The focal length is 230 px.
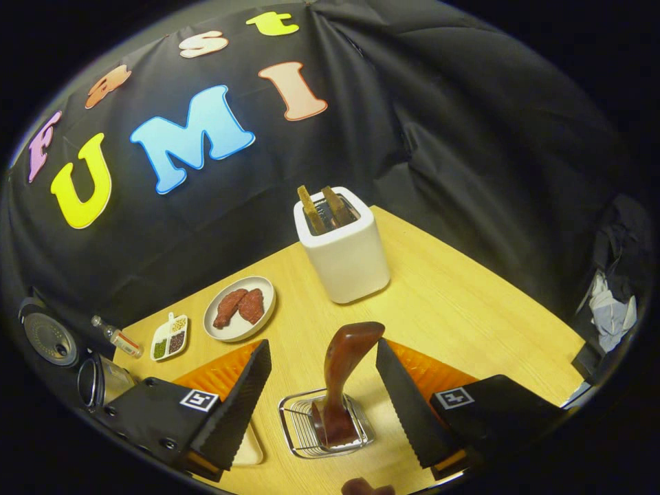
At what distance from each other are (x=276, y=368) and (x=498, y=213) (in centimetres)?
81.9

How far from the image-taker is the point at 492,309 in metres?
0.26

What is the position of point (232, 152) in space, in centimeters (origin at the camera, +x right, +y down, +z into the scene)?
(-30.5, -34.4, 59.4)

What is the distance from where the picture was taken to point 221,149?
0.58 metres

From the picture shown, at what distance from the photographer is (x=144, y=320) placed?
0.58m

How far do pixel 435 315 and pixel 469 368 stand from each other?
0.12m

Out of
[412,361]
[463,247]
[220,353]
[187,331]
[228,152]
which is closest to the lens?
[412,361]

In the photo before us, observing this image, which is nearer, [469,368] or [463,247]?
[469,368]

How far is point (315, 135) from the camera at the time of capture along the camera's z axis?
679 mm

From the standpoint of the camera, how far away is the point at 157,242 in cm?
57.6

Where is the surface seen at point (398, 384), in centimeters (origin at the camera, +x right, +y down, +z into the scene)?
(3.7, 8.1, 9.1)

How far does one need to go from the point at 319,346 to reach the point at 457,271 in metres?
0.29

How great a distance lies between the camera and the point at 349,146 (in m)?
0.73

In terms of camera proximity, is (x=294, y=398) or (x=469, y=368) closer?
(x=469, y=368)

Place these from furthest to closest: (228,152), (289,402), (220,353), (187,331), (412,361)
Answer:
(228,152), (187,331), (220,353), (289,402), (412,361)

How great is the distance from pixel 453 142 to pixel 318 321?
75.7 centimetres

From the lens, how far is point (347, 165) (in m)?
0.76

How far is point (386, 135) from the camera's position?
2.353 feet

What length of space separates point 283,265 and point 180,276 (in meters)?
0.41

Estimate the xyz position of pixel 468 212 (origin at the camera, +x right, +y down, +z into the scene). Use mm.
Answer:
(491, -144, 667)

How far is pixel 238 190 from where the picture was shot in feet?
2.12

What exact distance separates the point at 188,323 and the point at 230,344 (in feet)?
0.70

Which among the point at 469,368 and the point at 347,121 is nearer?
the point at 469,368
